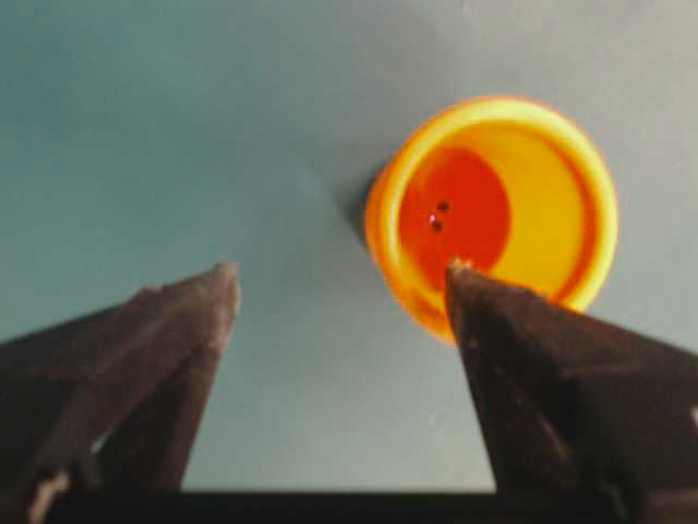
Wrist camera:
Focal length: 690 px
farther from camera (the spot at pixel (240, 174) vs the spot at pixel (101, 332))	spot at pixel (240, 174)
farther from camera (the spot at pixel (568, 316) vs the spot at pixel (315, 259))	spot at pixel (315, 259)
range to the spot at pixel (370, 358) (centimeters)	23
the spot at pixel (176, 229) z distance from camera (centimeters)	22
